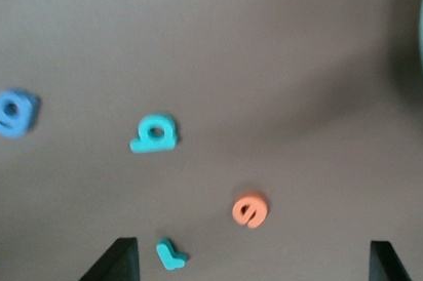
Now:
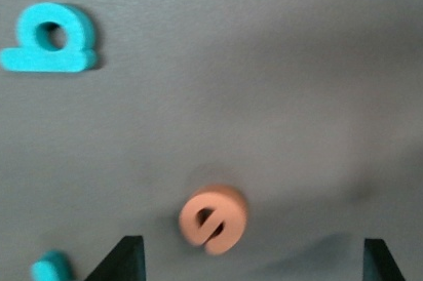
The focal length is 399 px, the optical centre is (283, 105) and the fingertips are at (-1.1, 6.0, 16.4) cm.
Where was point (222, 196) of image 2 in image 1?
[252, 198]
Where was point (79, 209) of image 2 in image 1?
[176, 215]
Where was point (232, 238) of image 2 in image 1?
[261, 218]
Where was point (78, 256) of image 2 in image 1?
[177, 239]
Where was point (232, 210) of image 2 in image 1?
[259, 204]
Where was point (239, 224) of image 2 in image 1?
[263, 211]
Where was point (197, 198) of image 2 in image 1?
[239, 201]
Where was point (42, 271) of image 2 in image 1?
[162, 249]
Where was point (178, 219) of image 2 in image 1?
[230, 213]
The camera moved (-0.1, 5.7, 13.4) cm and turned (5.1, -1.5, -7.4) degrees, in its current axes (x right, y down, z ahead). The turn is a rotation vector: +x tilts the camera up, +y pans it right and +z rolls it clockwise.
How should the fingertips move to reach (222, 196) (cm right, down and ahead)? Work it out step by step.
In image 1: (252, 198)
Lens distortion: small
With the camera's turn undone = (252, 198) rotated by (-5.1, 1.5, 7.4) degrees = (248, 232)
Disparity in y = 232 - 196 = 36 px
Pixels from centre = 232 - 105 = 127 px
Depth = (focal length · move down - pixels from centre · move ahead) / disparity = (399 · 5.7 - 127 · 13.4) / 36 = (2274.3 - 1701.8) / 36 = 572.5 / 36 = 15.9 cm
Right of the camera = (x - centre x) · depth / focal length = (222 - 283) · 15.9 / 399 = -2.4 cm
Down from the camera = (y - centre y) · depth / focal length = (196 - 105) · 15.9 / 399 = 3.6 cm
From the fingertips = (right, down, depth) - fingertips = (-2.4, 3.6, 15.9) - (-1.1, 6.0, 16.4) = (-1.3, -2.4, -0.5) cm
Between the fingers? no
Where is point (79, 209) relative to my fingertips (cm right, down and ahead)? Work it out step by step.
In image 1: (176, 215)
Lens distortion: small
With the camera's turn undone = (176, 215) rotated by (-5.1, 1.5, 7.4) degrees = (169, 239)
Disparity in x = 169 - 79 = 90 px
Pixels from centre = 169 - 283 = -114 px
Depth = (focal length · move right - pixels from centre · move ahead) / disparity = (399 · (-0.1) - (-114) · 13.4) / 90 = (-39.9 - (-1527.6)) / 90 = 1487.7 / 90 = 16.5 cm
Right of the camera = (x - centre x) · depth / focal length = (79 - 283) · 16.5 / 399 = -8.4 cm
Down from the camera = (y - centre y) · depth / focal length = (209 - 105) · 16.5 / 399 = 4.3 cm
From the fingertips = (right, down, depth) - fingertips = (-8.4, 4.3, 16.5) - (-1.1, 6.0, 16.4) = (-7.3, -1.7, 0.1) cm
Between the fingers? no
